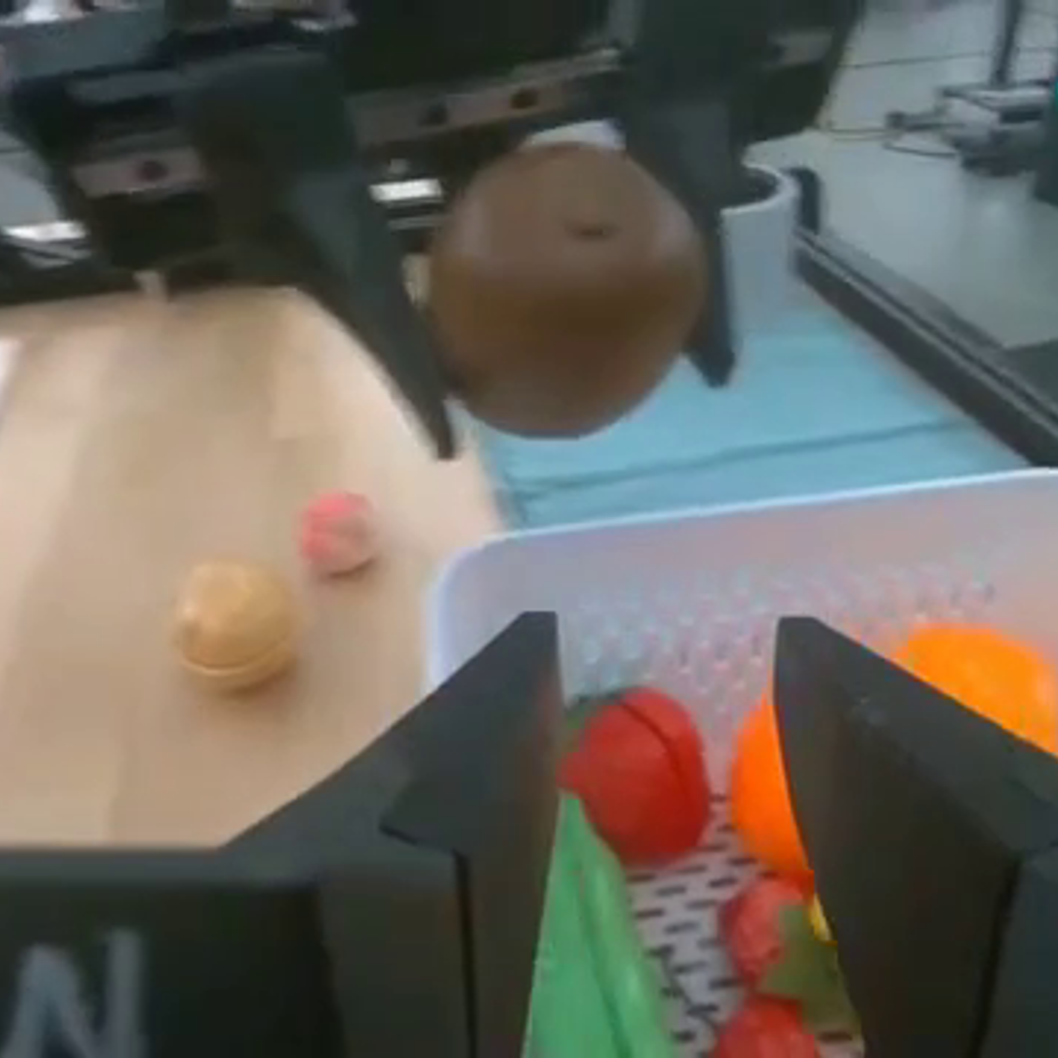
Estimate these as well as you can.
How wide does the hand have to open to take the round brown fruit seen at [568, 268], in inches? about 1.9 inches
